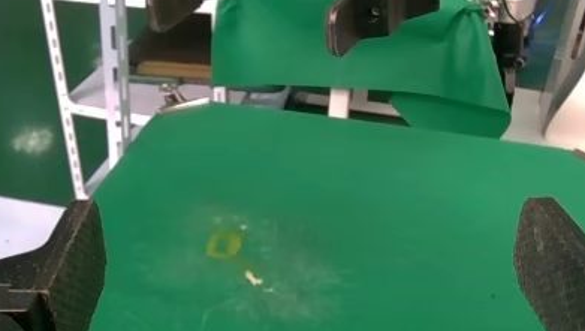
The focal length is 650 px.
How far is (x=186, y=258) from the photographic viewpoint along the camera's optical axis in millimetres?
619

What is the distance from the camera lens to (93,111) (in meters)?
1.81

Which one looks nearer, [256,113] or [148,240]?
[148,240]

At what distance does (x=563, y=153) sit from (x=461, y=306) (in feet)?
1.15

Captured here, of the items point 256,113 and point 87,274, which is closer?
point 87,274

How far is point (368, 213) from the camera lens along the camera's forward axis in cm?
70.5

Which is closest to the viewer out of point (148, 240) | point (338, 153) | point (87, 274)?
point (87, 274)

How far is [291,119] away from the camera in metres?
0.87

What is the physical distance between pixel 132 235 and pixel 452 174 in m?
0.38

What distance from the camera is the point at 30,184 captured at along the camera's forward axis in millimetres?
2182

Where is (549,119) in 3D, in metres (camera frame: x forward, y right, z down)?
(2.064, 0.797, -0.144)

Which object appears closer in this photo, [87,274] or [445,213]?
[87,274]

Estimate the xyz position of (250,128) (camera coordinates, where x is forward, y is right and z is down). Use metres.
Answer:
(0.837, -0.055, -0.048)

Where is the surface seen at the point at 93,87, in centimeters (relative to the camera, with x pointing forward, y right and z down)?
(192.5, -59.7, -23.3)

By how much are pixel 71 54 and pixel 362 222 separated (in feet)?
8.30

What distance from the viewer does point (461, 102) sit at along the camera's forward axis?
4.828ft

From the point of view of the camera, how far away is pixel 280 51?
144.9 cm

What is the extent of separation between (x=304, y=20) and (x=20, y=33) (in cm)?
233.2

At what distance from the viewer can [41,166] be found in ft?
7.43

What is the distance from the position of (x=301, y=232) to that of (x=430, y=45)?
901 millimetres

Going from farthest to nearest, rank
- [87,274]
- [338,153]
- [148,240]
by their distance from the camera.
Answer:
[338,153] > [148,240] > [87,274]

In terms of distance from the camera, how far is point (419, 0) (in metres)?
0.36

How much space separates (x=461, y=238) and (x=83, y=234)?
0.59 meters
